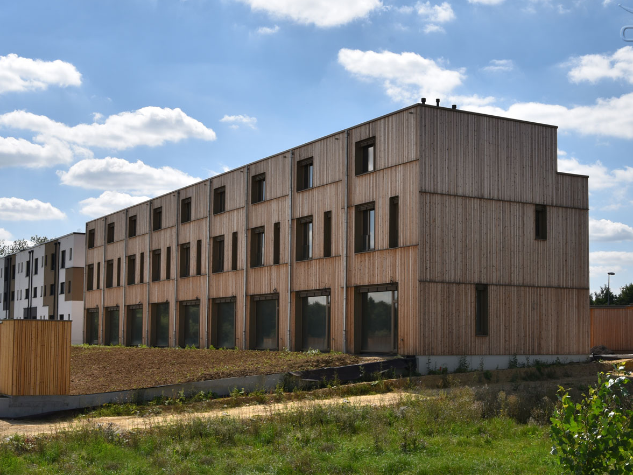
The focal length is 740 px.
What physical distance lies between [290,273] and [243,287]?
4584 millimetres

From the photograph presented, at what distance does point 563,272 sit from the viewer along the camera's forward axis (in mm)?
27475

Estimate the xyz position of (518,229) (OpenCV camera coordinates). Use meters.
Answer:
(7.36, -0.30, 26.81)

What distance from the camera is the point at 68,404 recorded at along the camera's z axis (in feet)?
63.5

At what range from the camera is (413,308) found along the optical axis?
2455 centimetres

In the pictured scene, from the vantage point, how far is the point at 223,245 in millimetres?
37722

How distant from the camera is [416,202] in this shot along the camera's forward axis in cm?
2478

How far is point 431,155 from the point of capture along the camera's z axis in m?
25.2

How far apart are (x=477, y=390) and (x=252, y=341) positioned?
16.7 m

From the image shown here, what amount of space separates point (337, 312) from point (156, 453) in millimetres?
15388

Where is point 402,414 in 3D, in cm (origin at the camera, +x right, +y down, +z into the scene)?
(187, 385, 1607)

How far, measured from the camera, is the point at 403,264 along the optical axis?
82.6 ft

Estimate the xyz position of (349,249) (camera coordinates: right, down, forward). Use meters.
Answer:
(1.23, 0.44, 27.93)

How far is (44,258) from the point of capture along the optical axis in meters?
65.1

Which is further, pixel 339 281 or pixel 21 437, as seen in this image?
pixel 339 281

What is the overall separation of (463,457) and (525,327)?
580 inches

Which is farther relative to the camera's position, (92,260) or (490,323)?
(92,260)

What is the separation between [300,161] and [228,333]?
10027mm

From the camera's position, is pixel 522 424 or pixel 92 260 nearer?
pixel 522 424

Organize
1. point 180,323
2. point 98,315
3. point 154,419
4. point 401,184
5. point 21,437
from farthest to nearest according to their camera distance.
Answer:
1. point 98,315
2. point 180,323
3. point 401,184
4. point 154,419
5. point 21,437

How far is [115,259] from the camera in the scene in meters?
50.2

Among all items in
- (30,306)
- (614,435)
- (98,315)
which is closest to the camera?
(614,435)

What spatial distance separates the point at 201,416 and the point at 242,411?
6.92ft
